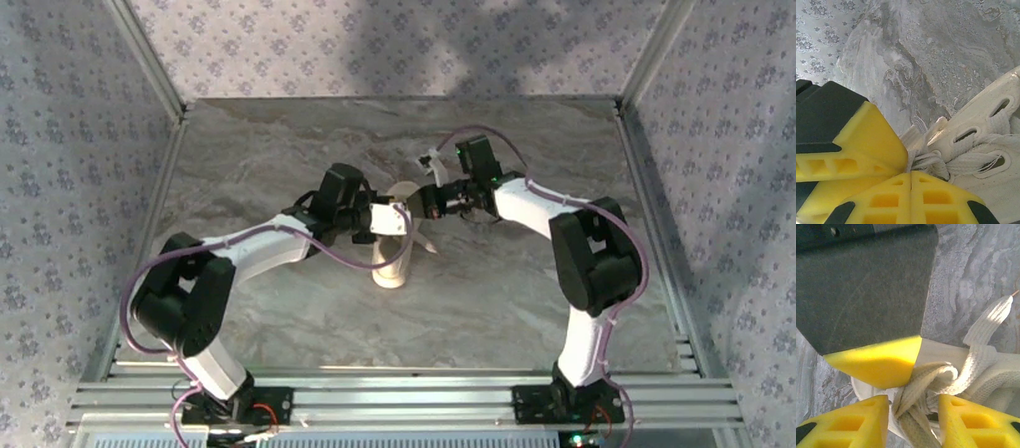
Prompt: Need to know if the surface at x=963, y=315 is further from the camera than the surface at x=847, y=382. Write 1 for yes and 0 for no.
Response: 0

Prompt: In terms of distance from the camera, does the surface at x=869, y=382 exceed the surface at x=927, y=400? Write 1 for yes and 0 for no.
Response: 0

Prompt: Report the depth value at the surface at x=900, y=378. Roughly is fine.
Response: The depth is 83mm.

Prompt: Say how much deeper the surface at x=925, y=437 sits than the surface at x=880, y=411. Roughly is fine.
Response: The surface at x=925, y=437 sits 23mm further back.

Prompt: distance from the surface at x=925, y=437 to the surface at x=880, y=411? Roughly is fine.
Response: Estimated: 39mm.

